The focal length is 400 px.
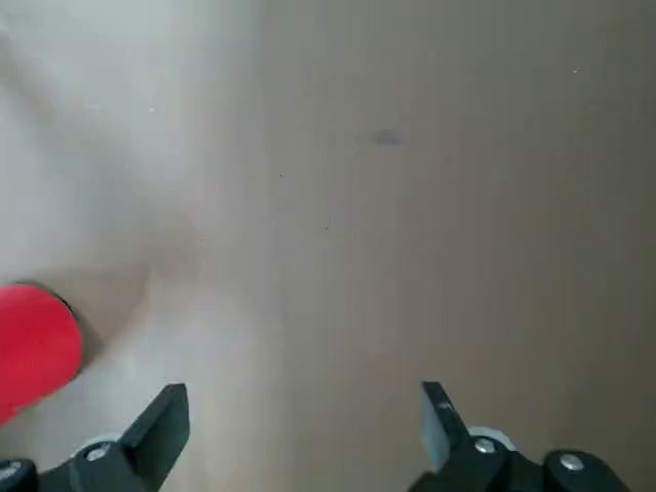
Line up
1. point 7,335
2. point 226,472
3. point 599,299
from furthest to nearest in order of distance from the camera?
point 226,472 > point 599,299 > point 7,335

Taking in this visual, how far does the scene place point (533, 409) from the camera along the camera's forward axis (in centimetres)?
61.1

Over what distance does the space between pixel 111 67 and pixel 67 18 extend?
0.293 feet

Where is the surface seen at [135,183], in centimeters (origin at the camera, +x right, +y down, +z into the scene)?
(-29.1, -9.6, 59.4)

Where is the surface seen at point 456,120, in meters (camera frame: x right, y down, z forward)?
(0.181, -0.181, 0.562)

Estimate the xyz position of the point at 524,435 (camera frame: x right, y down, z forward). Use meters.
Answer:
(0.305, 0.294, 0.616)

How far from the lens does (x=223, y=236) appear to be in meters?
0.598

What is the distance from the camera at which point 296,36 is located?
55.7 cm

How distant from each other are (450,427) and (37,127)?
0.710 metres

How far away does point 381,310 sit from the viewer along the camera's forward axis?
0.602 m

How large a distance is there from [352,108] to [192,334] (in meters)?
0.420

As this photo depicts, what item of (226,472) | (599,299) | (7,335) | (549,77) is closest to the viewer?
(7,335)

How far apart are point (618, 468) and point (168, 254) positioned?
77.4 cm

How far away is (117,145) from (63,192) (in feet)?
0.373

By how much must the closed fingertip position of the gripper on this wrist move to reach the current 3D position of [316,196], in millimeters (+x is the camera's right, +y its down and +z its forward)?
(-11, -130, 429)

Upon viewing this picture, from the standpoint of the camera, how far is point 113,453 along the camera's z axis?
10.1cm

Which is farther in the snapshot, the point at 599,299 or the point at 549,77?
the point at 599,299

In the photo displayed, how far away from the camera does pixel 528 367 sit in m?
0.603

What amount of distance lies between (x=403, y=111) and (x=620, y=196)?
33.5 centimetres

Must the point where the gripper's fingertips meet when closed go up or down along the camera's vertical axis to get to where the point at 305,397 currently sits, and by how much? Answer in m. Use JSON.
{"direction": "down", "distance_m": 0.181}

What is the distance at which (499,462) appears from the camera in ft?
0.303

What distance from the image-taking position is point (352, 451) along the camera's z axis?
24.93 inches

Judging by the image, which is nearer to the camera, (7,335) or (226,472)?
(7,335)

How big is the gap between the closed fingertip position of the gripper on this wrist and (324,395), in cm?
50.0

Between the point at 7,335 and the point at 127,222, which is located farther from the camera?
the point at 127,222

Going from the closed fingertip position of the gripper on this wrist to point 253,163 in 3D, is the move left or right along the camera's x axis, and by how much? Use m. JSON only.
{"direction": "left", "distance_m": 0.102}

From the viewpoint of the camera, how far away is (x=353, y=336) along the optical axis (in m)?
0.609
